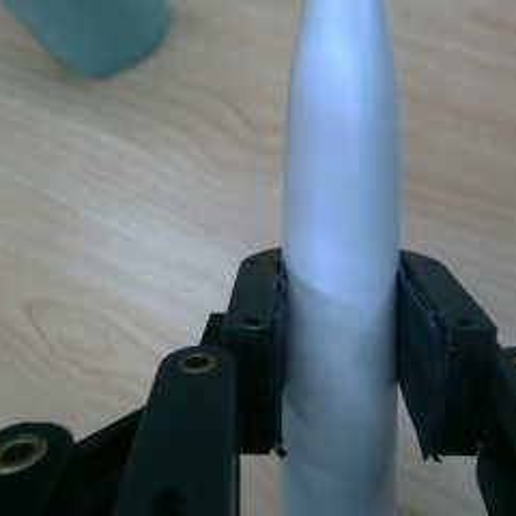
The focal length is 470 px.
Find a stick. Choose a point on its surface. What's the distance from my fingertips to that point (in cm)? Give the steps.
Where the fingertips would meet: pixel (335, 284), depth ≈ 11.2 cm
Stick: pixel (340, 162), depth ≈ 8.5 cm
Forward = object depth - fingertip depth = 8.5 - 11.2 = -2.7 cm
Right of the fingertips ≈ -0.1 cm
Down from the fingertips ≈ -2.4 cm
Straight-line distance = sqrt(forward^2 + right^2 + down^2) = sqrt((-2.7)^2 + (-0.1)^2 + (-2.4)^2) = 3.6 cm
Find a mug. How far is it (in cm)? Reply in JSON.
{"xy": [95, 33], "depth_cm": 22.6}
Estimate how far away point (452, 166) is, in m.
0.201
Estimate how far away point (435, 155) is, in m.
0.204
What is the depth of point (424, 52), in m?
0.229
